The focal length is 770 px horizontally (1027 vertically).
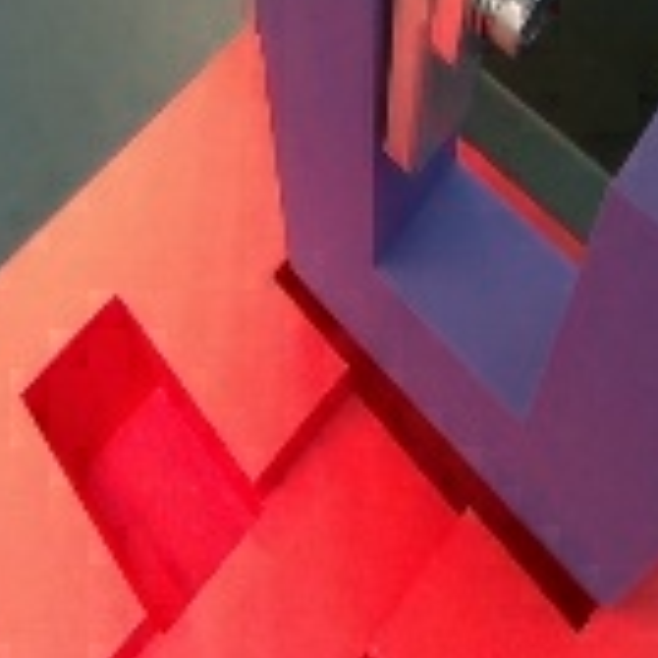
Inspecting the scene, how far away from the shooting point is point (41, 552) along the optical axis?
0.196m

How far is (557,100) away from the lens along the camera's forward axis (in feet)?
0.933

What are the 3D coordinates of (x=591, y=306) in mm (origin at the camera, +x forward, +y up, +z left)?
(118, 3, -40)

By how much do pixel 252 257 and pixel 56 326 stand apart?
58 millimetres

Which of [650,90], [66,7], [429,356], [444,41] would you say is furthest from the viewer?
[66,7]

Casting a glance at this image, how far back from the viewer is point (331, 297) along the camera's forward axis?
19.9 centimetres

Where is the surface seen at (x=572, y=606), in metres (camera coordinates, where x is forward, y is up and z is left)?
(0.197, -0.051, -0.060)

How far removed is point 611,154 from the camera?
27.6cm

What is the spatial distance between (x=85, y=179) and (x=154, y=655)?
0.165 meters

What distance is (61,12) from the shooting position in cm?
34.4

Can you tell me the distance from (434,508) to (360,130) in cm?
8.7

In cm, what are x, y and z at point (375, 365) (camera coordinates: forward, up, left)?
(21.9, -0.7, -1.3)

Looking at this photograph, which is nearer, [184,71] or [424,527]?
[424,527]

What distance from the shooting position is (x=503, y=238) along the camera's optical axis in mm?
172

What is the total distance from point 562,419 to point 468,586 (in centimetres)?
5.0

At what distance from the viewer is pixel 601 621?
0.176 m

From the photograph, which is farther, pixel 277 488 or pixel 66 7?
pixel 66 7

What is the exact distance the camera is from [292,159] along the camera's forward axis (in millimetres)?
169

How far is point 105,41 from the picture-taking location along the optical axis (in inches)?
13.14

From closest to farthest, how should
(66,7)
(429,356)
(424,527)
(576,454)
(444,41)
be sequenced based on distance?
(444,41), (576,454), (429,356), (424,527), (66,7)

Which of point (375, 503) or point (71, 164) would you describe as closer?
point (375, 503)

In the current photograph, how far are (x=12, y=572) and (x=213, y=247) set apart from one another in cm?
8.3

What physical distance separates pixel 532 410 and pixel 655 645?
0.180ft
